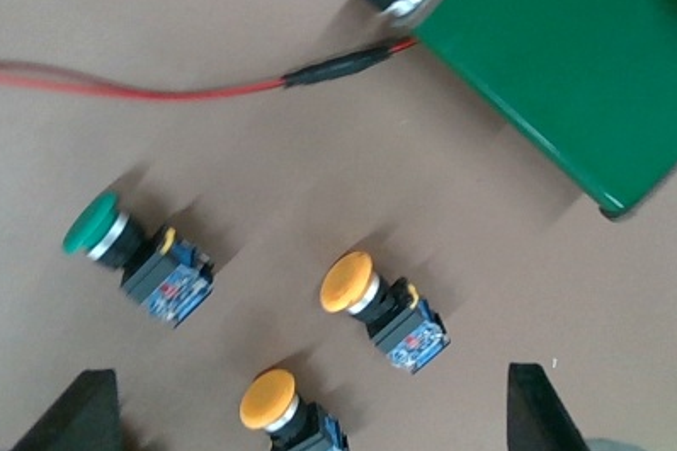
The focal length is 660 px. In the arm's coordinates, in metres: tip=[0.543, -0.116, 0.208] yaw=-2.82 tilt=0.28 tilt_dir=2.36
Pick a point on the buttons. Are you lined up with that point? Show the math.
Buttons: at (381, 303)
Where the gripper would land: (290, 117)
Offset right in the image ≈ 0.046 m
Offset up in the image ≈ -0.105 m
Image right, in the arm's axes = (cos(yaw), sin(yaw)) = (cos(-2.82), sin(-2.82)) = (-0.949, -0.316)
Image up, in the arm's axes = (-sin(yaw), cos(yaw)) = (0.316, -0.949)
Move = offset right · image right + offset up · image up = 0.046 · (-0.949, -0.316) + (-0.105) · (0.316, -0.949) = (-0.077, 0.085) m
Goal = tip + move = (0.543, -0.116) + (-0.077, 0.085) = (0.466, -0.031) m
Distance to move = √((-0.077)² + 0.085²) = 0.115 m
Lined up (within 0.02 m)? 0.115 ≥ 0.02, so no
